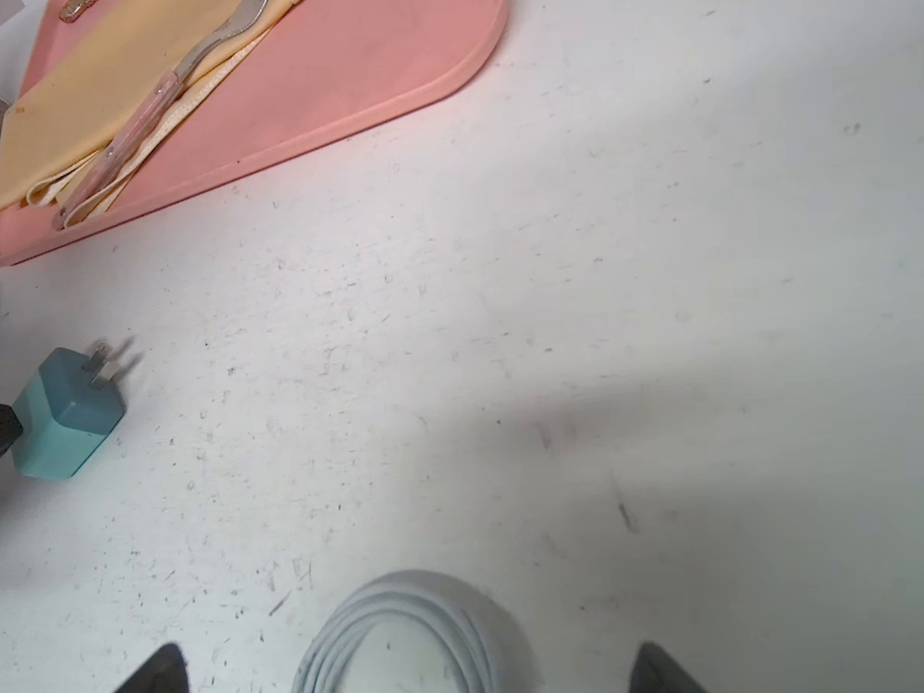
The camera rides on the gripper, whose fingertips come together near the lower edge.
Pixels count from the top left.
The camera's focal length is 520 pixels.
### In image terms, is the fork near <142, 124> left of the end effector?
Yes.

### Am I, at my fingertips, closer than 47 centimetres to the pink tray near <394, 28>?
Yes.

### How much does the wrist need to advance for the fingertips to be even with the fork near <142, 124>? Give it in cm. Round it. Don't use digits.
Twenty-seven centimetres.

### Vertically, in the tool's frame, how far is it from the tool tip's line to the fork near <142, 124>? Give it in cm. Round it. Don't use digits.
Seven centimetres up.

